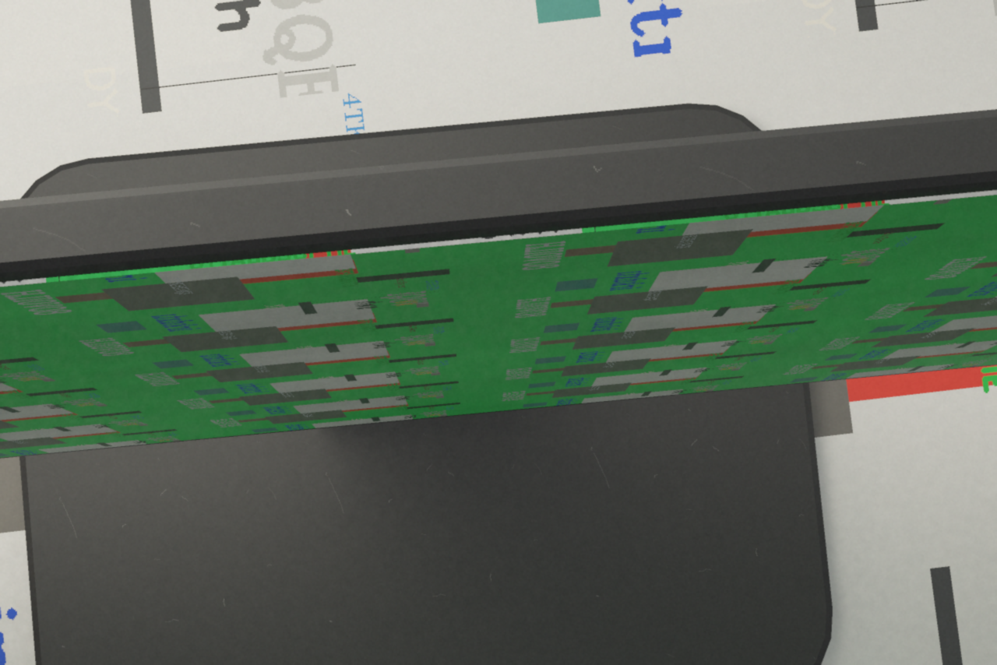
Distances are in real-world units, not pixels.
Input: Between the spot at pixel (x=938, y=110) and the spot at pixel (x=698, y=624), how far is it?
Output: approx. 161 mm
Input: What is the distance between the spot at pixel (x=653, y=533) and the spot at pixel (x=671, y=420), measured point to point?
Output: approx. 31 mm
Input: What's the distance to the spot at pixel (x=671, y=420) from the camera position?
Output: approx. 738 mm
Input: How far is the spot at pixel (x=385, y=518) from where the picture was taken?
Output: approx. 735 mm
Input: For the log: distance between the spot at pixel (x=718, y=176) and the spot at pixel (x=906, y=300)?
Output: approx. 140 mm
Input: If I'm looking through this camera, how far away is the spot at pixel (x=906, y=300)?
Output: approx. 426 mm
